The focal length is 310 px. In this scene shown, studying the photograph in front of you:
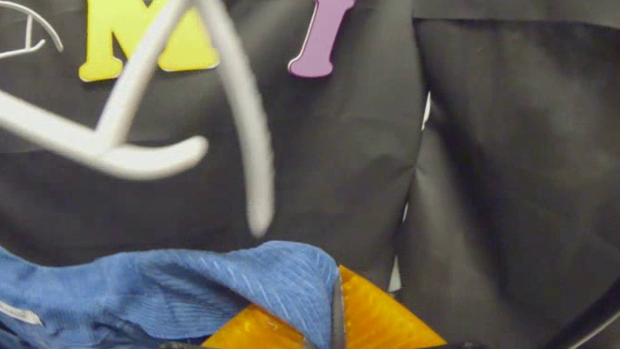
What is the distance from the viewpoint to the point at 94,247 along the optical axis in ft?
2.236

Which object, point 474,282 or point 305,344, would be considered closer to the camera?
point 305,344

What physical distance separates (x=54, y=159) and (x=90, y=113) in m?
0.153

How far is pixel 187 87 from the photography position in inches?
25.19

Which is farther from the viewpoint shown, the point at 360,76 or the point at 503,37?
the point at 360,76

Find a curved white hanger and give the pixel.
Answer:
[135, 81]

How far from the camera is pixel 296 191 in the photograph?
2.760ft

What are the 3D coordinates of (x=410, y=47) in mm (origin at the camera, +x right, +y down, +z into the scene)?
(232, -335, 637)

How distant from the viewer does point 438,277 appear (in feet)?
2.304

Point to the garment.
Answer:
[143, 290]

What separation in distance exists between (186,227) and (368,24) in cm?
76.1

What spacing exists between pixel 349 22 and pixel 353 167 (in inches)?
15.94

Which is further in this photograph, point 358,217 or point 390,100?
point 358,217

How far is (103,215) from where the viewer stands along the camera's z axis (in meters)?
0.669

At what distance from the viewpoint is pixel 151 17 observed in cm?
50.5

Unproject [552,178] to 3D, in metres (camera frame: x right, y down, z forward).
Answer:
(0.413, 0.008, 0.407)

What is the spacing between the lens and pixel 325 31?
0.592 metres

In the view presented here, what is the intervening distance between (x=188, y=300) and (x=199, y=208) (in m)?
0.727

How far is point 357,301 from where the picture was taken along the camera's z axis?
0.102 meters
